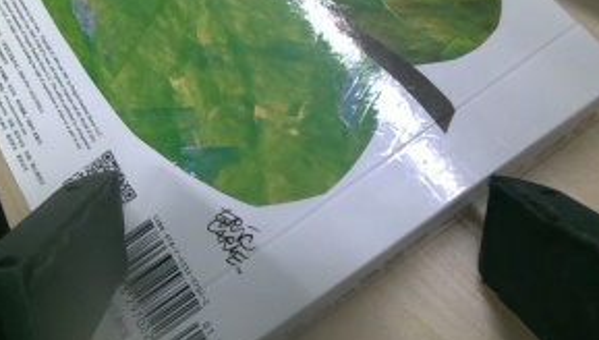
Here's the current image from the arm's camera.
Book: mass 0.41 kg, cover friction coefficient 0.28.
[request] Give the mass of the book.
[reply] 0.41 kg
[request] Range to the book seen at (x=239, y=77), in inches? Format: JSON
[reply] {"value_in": 4.1}
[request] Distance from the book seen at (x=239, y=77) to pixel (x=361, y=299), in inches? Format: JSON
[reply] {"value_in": 2.3}
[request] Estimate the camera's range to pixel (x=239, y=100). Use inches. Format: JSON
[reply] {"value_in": 4.0}
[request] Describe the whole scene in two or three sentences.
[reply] A glossy white book lies at an angle on a light wooden surface, with large green painted shapes, a brown stem-like shape, a QR code, a barcode and the signature "Eric Carle" on its cover. Two dark gripper fingers reach in from the left and right edges of the photo. Light reflects brightly off the cover.
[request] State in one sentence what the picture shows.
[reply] The picture shows a white book with green painted artwork and a barcode on its cover, seen between two dark gripper fingers.
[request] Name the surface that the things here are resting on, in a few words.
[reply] A light wooden surface
